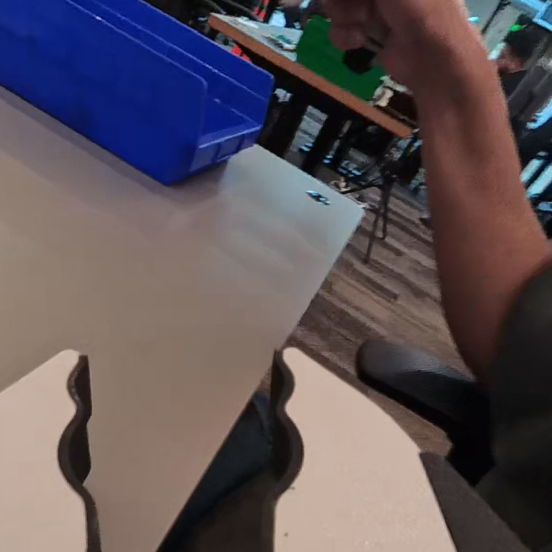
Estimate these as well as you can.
[INFO] pixel 41,415 camera range (centimetres): 9.0
[INFO] pixel 29,88 distance from viewpoint (centimetres): 54.0
[INFO] relative depth pixel 355,90 wrt pixel 525,408 (centimetres): 145.5
[INFO] d(pixel 187,355, pixel 29,88) (centimetres): 37.4
[INFO] farther target (pixel 205,363, pixel 353,148): pixel 353,148
[INFO] distance from camera to pixel 187,355 (centimetres): 32.5
